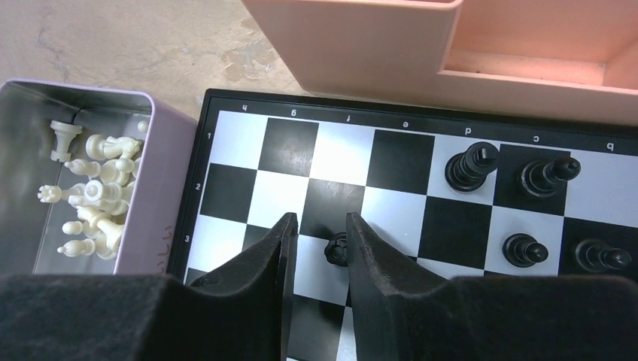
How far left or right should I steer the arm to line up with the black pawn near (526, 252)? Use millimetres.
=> 87 mm right
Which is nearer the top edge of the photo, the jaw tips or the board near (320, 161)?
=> the board near (320, 161)
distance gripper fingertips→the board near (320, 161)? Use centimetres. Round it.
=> 4 cm
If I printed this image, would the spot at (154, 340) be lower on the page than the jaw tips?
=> yes
